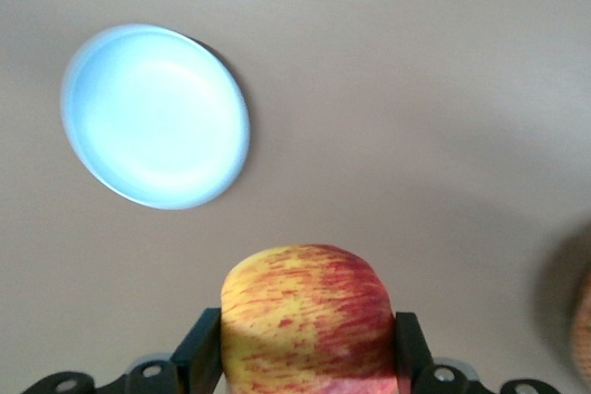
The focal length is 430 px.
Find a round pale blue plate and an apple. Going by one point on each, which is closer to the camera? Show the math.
Round pale blue plate: at (153, 108), depth ≈ 48.5 cm
Apple: at (309, 357), depth ≈ 12.9 cm
Depths: 12.9 < 48.5
Answer: apple
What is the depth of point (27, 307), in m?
0.583
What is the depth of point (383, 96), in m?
0.476
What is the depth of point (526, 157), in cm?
49.2
